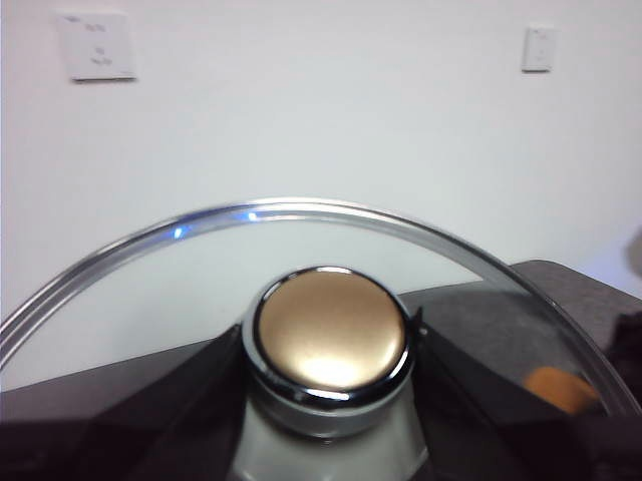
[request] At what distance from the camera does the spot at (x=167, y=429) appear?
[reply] Judging by eye, the spot at (x=167, y=429) is 3.0 in from the camera.
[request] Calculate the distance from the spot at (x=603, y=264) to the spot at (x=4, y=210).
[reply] Going straight from the spot at (x=603, y=264) to the spot at (x=4, y=210) covers 55.2 in.
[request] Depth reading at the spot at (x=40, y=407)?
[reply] The z-distance from the camera to the spot at (x=40, y=407) is 27.8 in.
